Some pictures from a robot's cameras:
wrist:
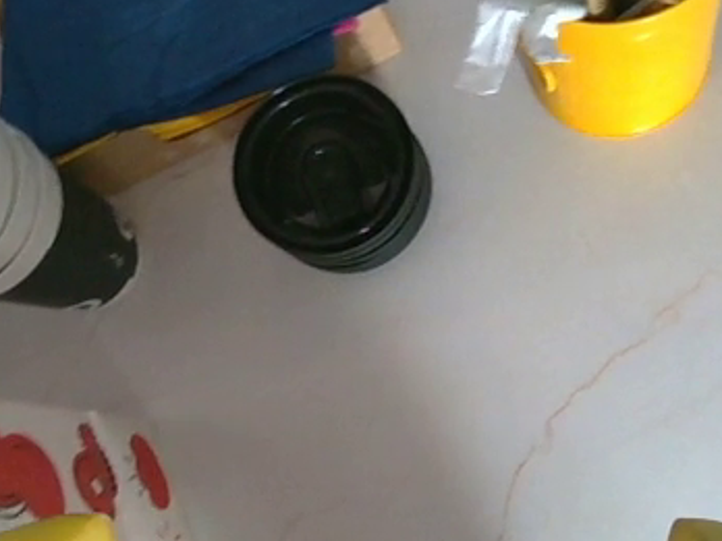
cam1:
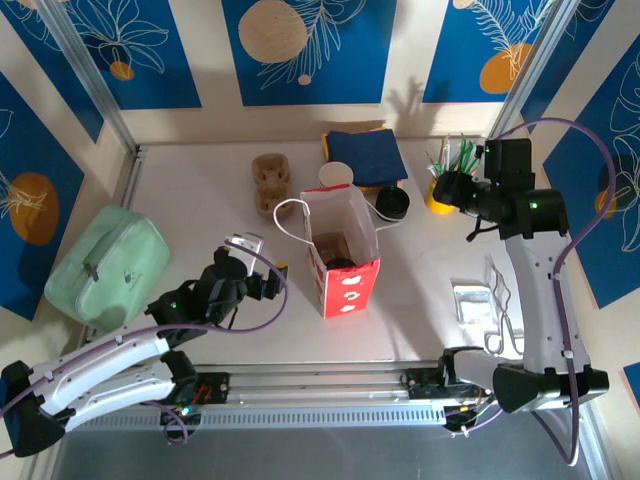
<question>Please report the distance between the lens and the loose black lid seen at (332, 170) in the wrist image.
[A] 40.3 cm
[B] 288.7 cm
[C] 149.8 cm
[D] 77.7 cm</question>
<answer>A</answer>
